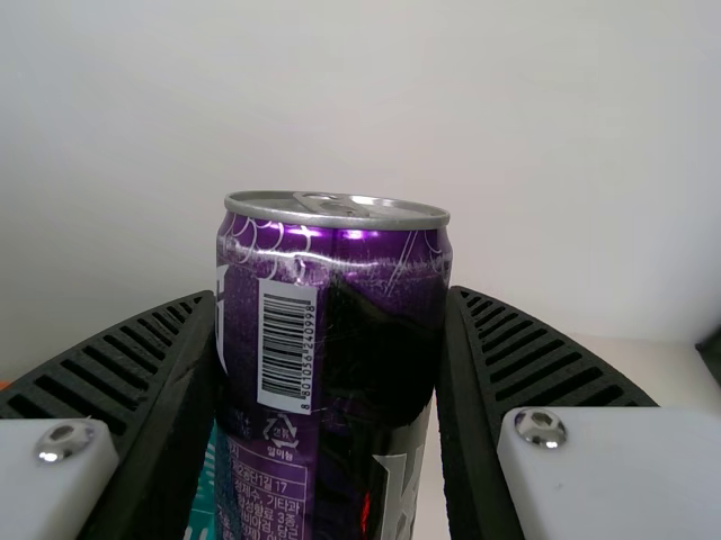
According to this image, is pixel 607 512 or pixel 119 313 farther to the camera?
pixel 119 313

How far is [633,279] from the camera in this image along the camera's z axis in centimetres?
43.7

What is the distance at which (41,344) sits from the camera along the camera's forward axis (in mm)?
545

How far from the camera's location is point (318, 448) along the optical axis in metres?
0.09

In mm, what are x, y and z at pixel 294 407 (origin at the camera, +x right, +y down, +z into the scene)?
(-14, 30, 92)

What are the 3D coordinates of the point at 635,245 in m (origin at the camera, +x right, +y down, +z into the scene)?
(0.258, -0.016, 0.409)

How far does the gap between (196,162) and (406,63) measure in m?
0.19

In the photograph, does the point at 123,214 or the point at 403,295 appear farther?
the point at 123,214

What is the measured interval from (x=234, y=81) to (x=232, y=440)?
0.30 m

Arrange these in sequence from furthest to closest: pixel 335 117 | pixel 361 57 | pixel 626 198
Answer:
pixel 626 198
pixel 335 117
pixel 361 57

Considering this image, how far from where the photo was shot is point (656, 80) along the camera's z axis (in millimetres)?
310

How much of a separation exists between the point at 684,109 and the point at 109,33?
0.42 m

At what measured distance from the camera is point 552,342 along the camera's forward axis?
0.308 feet

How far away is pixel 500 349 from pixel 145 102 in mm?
351

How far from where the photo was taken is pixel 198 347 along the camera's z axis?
0.10 metres

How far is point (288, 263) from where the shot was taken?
8.6 cm

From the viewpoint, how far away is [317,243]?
85 mm

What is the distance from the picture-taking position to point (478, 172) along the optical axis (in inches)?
14.45

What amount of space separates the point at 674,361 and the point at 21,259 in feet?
2.35

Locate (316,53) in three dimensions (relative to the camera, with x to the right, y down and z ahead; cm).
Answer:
(-3.2, -15.0, 31.2)

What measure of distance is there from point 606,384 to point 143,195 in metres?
0.41

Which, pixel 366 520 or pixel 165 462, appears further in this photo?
pixel 366 520

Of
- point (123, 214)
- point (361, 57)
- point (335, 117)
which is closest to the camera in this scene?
point (361, 57)
